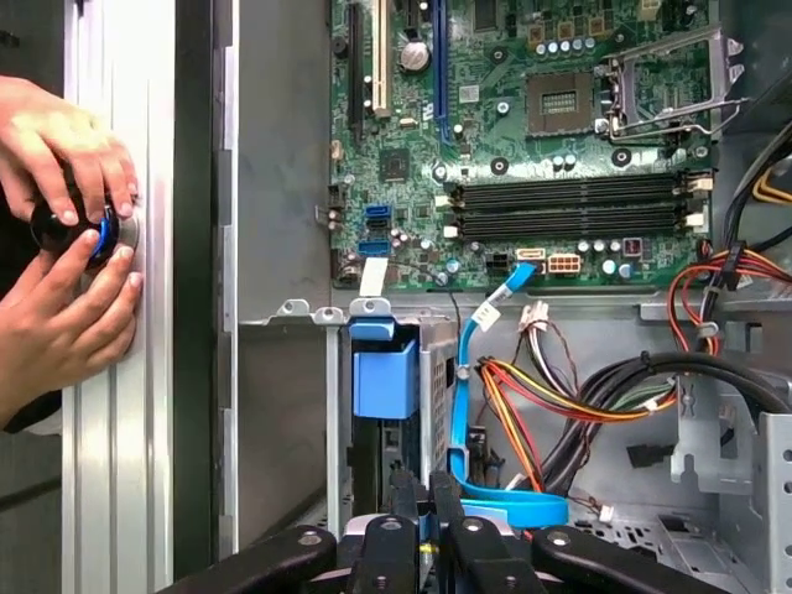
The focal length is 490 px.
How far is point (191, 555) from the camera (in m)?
0.198
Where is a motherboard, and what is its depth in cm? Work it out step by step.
Pixel: (510, 133)
Endpoints: (332, 145), (712, 145)
Apparent size = 712 - 332 = 380 px
True size ≈ 24.2 cm
Depth = focal length × true size / apparent size = 490 × 24.2 / 380 = 31.2 cm
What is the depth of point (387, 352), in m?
0.198
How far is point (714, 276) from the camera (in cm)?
27.6
